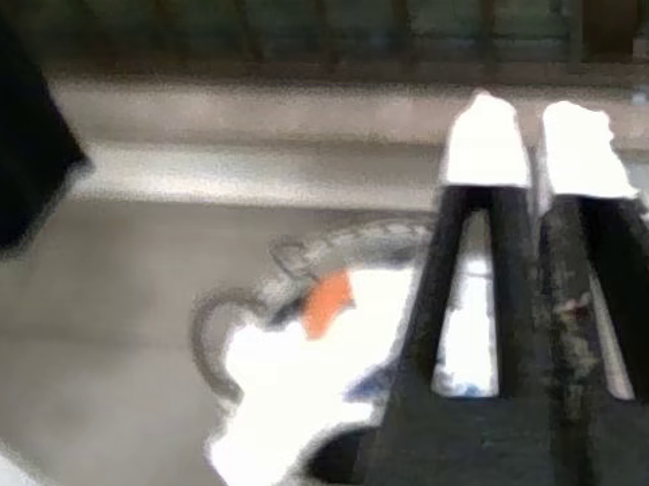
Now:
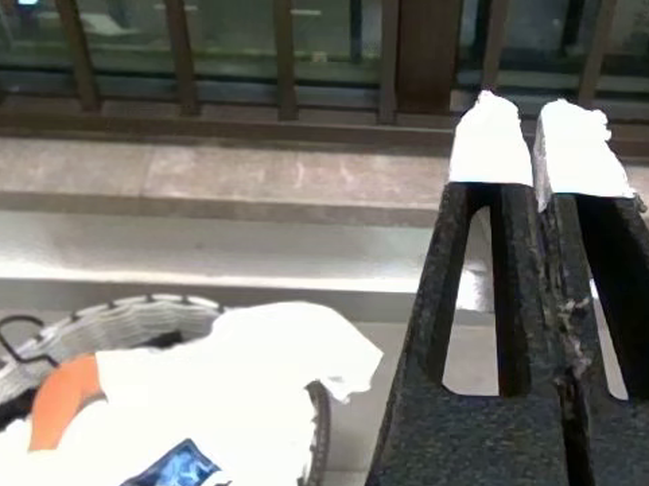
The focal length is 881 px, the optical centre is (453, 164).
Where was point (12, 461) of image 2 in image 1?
[292, 348]
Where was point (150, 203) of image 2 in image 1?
[379, 146]
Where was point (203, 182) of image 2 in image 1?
[421, 126]
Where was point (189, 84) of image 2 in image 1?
[407, 42]
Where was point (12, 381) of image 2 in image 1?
[288, 292]
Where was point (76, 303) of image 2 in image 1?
[331, 229]
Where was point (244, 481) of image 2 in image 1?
[462, 366]
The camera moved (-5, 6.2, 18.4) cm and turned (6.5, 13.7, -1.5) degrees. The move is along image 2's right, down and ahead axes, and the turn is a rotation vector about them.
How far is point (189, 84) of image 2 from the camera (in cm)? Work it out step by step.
Match in image 1: (407, 42)
Lens distortion: small
Without the rotation = (407, 42) rotated by (-6.5, -13.7, 1.5) degrees = (192, 136)
Disparity in y = 136 - 84 = 52 px
Pixels from centre = 136 - 164 = -28 px
Depth = (focal length * move down - pixels from centre * move ahead) / disparity = (881 * 6.2 - (-28) * 18.4) / 52 = (5462.2 - (-515.2)) / 52 = 5977.4 / 52 = 114.9 cm
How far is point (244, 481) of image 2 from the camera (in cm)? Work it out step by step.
Match in image 1: (462, 366)
Lens distortion: small
Without the rotation = (462, 366) rotated by (-6.5, -13.7, 1.5) degrees = (237, 480)
Disparity in x = 237 - 244 = -7 px, too small to triangulate
Depth ~ 78.7 cm
